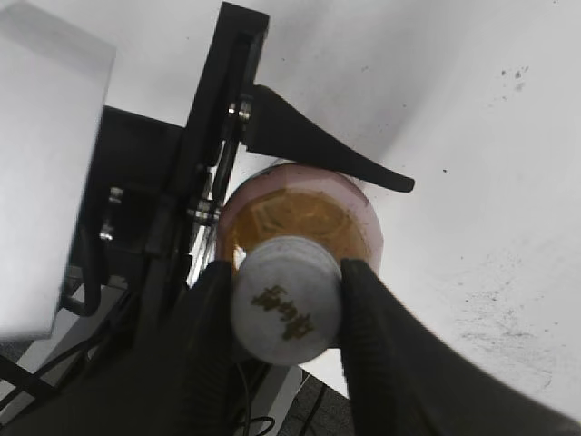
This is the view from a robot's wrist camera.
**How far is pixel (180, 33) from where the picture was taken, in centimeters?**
Roughly 30.9 cm

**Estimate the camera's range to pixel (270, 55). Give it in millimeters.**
Roughly 306 mm

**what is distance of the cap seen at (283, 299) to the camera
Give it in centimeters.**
Roughly 11.2 cm

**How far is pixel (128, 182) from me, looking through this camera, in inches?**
Roughly 5.8 in

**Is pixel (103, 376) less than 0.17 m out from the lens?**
Yep

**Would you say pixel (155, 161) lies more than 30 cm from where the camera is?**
Nope

